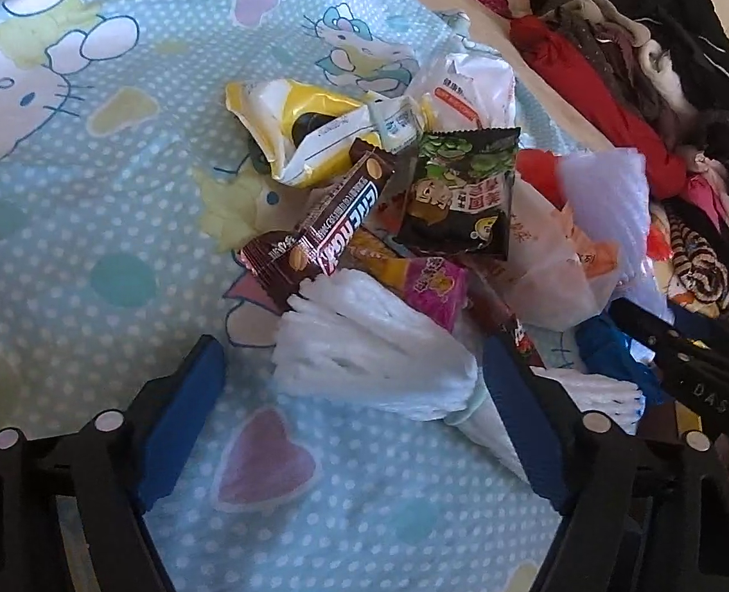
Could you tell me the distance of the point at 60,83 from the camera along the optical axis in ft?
0.384

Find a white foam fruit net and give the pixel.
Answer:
(368, 348)

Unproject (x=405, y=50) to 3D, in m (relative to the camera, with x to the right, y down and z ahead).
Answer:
(0.036, -0.201, 0.280)

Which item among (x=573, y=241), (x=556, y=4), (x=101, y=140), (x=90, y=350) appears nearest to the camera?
(x=90, y=350)

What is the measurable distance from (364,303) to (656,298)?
8.32 inches

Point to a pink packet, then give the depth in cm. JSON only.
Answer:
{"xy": [433, 284], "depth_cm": 14.6}

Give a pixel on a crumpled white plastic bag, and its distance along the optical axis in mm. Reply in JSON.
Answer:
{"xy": [548, 272], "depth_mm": 154}

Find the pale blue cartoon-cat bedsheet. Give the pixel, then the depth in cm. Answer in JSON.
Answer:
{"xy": [27, 219], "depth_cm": 9.4}

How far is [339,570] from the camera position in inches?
3.89

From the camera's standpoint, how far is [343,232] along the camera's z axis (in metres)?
0.141

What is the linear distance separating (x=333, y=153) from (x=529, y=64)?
74.6 cm

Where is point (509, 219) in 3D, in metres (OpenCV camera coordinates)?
(0.061, -0.030, 0.155)

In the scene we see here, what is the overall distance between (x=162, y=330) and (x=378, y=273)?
0.269 ft

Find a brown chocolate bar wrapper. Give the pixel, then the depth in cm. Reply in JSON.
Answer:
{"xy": [329, 233], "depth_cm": 13.7}

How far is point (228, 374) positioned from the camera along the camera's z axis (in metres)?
0.114

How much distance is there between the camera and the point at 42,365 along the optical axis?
84 millimetres

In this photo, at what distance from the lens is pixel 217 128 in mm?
152

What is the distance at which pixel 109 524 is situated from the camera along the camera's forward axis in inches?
1.76

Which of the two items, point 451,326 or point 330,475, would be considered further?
point 451,326

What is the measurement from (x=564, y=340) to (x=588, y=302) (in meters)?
0.061

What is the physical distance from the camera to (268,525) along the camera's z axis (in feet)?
0.313
